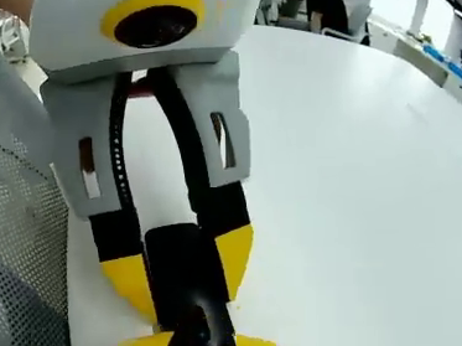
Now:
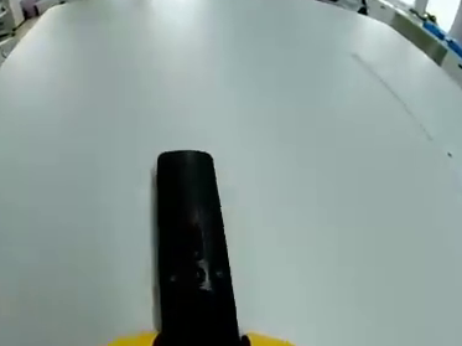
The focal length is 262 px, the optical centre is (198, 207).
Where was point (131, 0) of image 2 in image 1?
hidden
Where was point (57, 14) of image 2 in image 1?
hidden
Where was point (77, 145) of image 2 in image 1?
[258, 192]
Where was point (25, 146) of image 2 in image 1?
hidden
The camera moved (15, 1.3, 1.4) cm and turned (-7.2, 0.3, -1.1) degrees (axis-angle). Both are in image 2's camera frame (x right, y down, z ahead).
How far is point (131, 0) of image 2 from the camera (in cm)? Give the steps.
Same point in image 1: hidden, so can't triangulate
Depth ~ 43.3 cm
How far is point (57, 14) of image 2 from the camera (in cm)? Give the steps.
Same point in image 1: hidden, so can't triangulate
Depth ~ 41.8 cm
